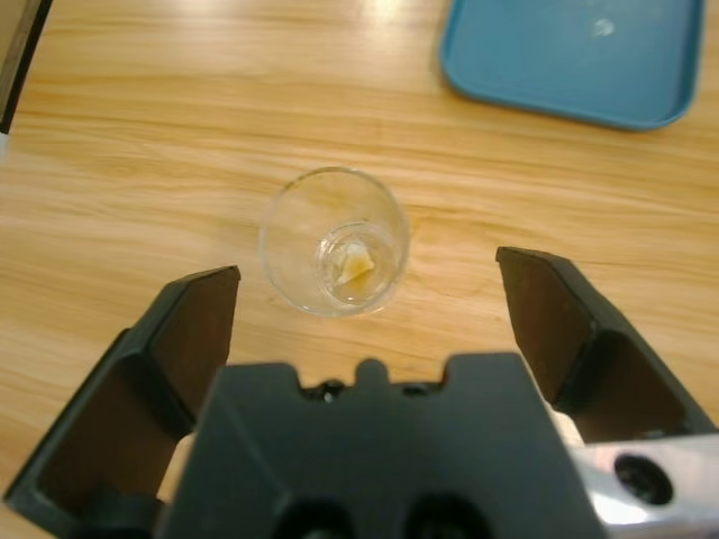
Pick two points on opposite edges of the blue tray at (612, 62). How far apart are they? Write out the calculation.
Actual size: about 17.0 cm
Edges: (443, 65), (697, 65)
Size in the image = 697 - 443 = 254 px
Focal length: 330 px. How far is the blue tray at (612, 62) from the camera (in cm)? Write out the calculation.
Distance from the camera = focal length * actual size / size in the image = 330 * 17.0 / 254 = 22.1 cm
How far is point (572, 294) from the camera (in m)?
0.081
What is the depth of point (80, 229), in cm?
27.9
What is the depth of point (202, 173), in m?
0.266
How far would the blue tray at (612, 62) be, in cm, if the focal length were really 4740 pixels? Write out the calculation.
Distance from the camera = focal length * actual size / size in the image = 4740 * 17.0 / 254 = 317.2 cm
